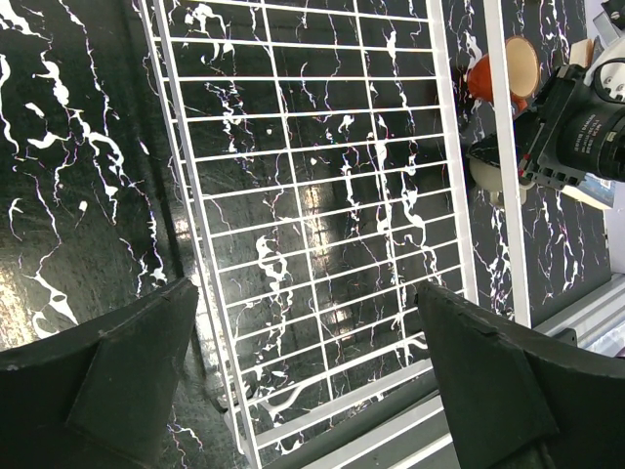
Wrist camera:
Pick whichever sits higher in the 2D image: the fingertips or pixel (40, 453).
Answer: the fingertips
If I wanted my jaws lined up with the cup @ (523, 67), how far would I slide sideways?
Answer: 226 millimetres to the right
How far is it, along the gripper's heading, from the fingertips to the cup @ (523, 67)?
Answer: 323 millimetres
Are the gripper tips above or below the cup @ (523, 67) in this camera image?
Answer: below
